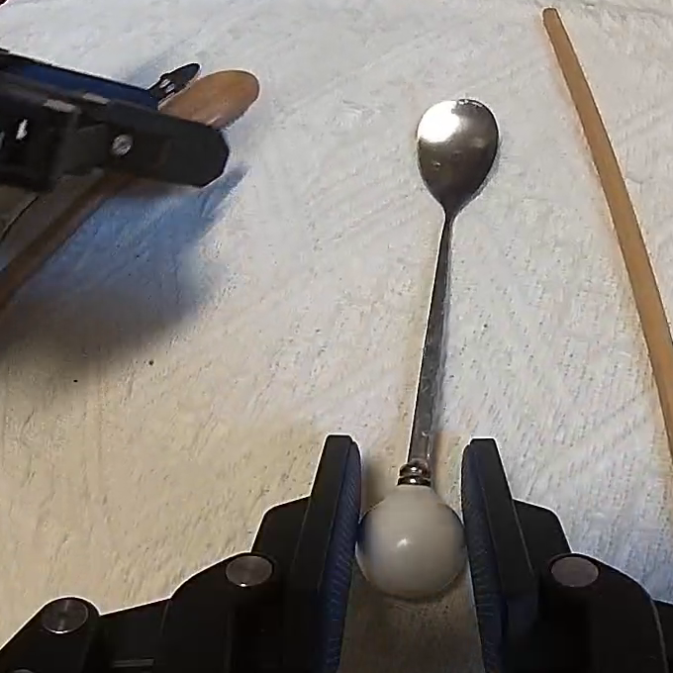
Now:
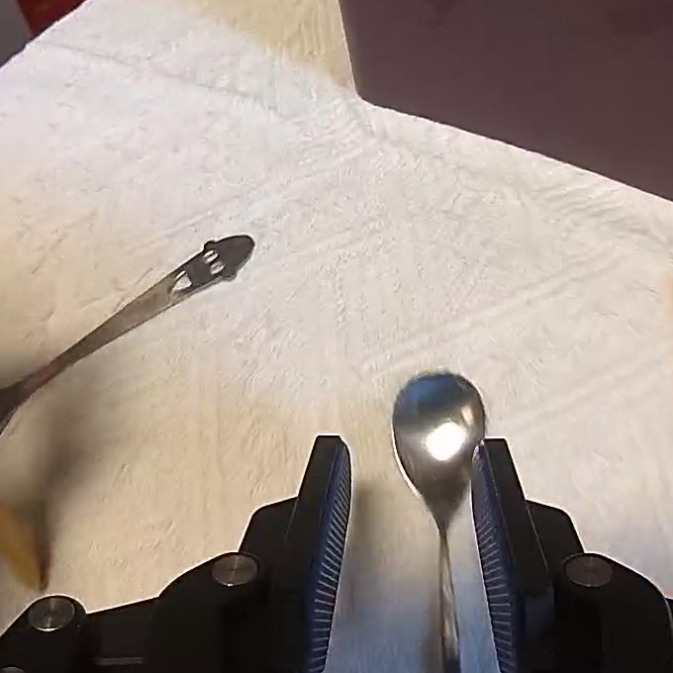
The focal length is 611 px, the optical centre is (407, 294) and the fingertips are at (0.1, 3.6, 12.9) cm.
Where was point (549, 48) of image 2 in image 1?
out of view
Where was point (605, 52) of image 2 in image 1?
out of view
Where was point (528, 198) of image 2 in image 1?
out of view
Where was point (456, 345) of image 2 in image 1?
[361, 81]
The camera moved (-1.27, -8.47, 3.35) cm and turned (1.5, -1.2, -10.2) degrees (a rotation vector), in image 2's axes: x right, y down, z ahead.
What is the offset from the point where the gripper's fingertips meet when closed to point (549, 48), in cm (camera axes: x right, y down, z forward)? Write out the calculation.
In image 1: out of view, so can't triangulate
Depth ≈ 17.4 cm
Right of the camera ≈ 4.4 cm
Down from the camera ≈ -7.6 cm
Offset = (right, down, depth) - fingertips = (4.4, -7.6, 17.4) - (0.1, 3.6, 12.9) = (4.3, -11.2, 4.5) cm
Between the fingers? no
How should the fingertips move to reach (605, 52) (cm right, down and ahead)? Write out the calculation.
In image 1: out of view, so can't triangulate
Depth ≈ 16.6 cm
Right of the camera ≈ 5.9 cm
Down from the camera ≈ -7.2 cm
Offset = (right, down, depth) - fingertips = (5.9, -7.2, 16.6) - (0.1, 3.6, 12.9) = (5.8, -10.8, 3.7) cm
Between the fingers? no
